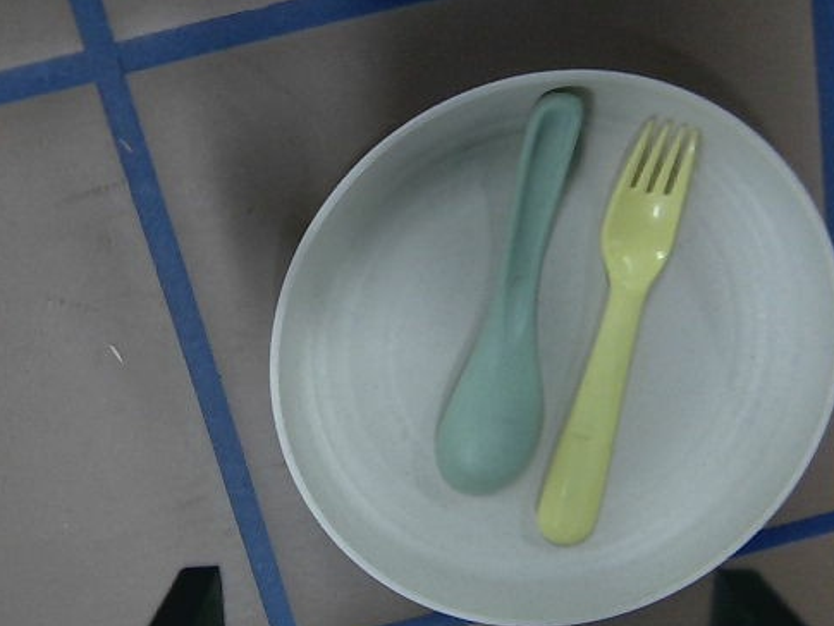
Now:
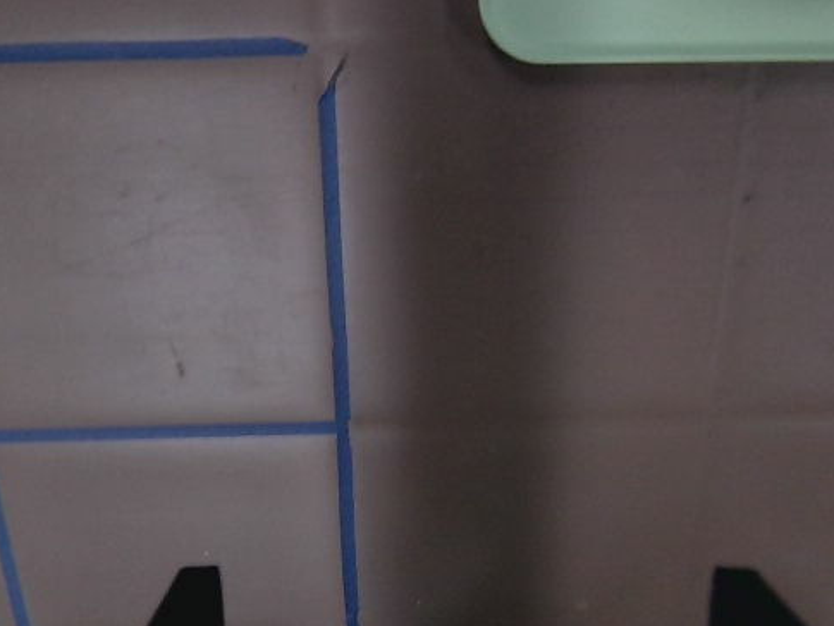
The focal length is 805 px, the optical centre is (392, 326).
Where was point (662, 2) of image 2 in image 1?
out of view
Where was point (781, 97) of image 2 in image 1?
out of view
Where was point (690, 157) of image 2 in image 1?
out of view
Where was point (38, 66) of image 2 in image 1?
[361, 27]
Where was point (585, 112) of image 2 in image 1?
out of view
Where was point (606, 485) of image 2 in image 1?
out of view
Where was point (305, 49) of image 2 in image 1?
out of view
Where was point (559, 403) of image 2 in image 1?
out of view
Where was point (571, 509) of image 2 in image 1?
out of view
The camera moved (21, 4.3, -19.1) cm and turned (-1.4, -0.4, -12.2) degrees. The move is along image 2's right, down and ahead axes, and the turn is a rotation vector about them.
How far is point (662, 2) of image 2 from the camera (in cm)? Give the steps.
Match in image 1: out of view, so can't triangulate
Depth by eye: about 43.8 cm
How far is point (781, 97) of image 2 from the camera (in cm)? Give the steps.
Match in image 1: out of view, so can't triangulate
Depth by eye: about 45.9 cm
